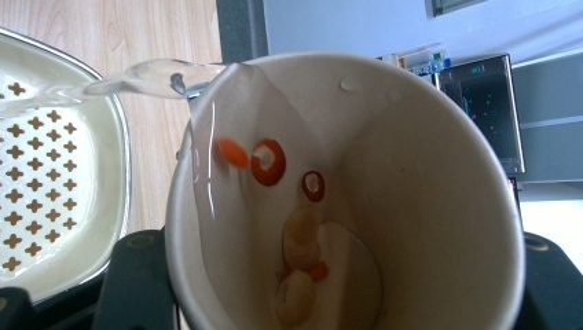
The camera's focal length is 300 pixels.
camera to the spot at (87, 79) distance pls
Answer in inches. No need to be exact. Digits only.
7
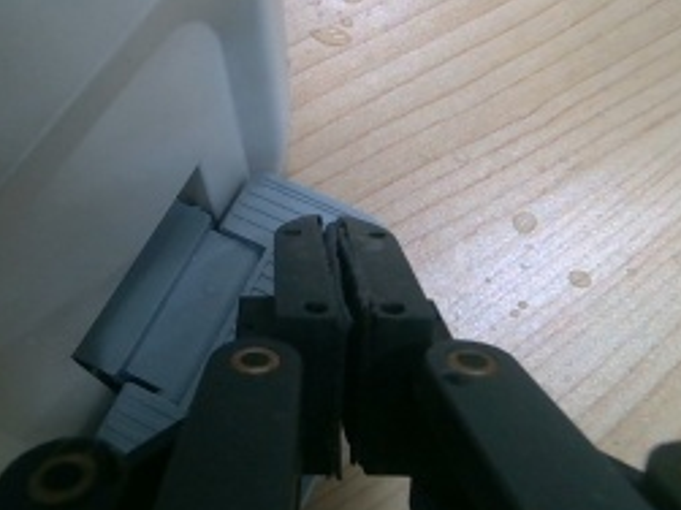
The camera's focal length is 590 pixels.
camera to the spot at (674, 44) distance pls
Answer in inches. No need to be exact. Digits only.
7
